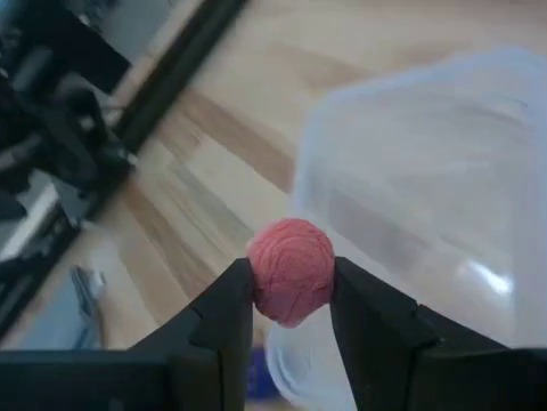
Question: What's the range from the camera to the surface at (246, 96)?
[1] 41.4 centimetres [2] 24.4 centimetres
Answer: 1

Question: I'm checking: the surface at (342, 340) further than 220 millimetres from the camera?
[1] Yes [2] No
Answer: 2

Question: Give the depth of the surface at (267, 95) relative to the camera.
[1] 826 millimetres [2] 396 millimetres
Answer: 2

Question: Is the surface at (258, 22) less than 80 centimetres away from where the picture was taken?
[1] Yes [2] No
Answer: 1

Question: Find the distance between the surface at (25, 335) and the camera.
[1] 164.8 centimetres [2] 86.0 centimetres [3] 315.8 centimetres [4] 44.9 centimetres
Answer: 4

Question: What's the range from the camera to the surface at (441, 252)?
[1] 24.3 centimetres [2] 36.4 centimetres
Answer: 1

